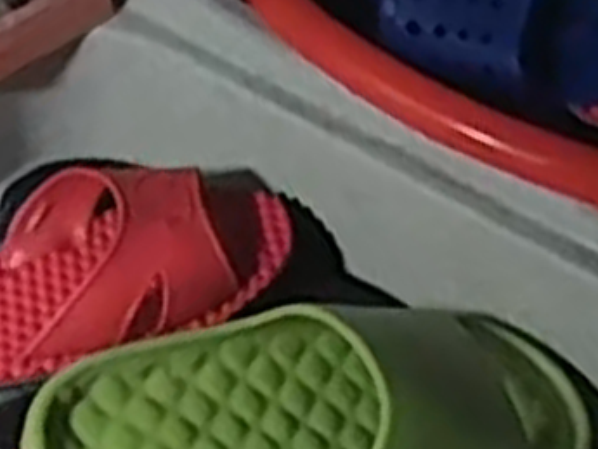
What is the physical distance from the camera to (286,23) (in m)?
0.707

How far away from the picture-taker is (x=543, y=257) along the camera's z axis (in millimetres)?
642

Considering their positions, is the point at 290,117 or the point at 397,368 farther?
the point at 290,117

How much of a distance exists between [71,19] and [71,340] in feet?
0.593

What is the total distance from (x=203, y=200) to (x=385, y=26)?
0.123 meters

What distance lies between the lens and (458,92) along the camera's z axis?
65.8 cm

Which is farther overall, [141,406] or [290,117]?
[290,117]

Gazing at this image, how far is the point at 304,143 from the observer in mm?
693

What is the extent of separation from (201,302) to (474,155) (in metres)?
0.147

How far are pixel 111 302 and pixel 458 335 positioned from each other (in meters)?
0.160

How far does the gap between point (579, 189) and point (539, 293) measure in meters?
0.052

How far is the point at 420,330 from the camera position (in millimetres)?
617

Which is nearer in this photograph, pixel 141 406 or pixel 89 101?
pixel 141 406

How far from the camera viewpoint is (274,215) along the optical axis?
0.696m

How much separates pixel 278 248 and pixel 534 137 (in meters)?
0.135

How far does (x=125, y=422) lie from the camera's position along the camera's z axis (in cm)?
59.2

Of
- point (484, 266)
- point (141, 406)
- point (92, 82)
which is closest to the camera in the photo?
point (141, 406)

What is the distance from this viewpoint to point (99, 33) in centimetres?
73.5

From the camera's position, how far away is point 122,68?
0.733 m

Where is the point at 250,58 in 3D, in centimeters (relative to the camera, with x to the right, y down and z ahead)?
(-2.5, -8.7, 71.3)

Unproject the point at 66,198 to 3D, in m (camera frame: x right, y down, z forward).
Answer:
(-0.118, -0.013, 0.689)

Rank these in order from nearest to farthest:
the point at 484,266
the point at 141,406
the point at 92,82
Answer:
the point at 141,406 → the point at 484,266 → the point at 92,82

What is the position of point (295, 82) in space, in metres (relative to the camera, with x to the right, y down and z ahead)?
(-0.002, -0.072, 0.698)
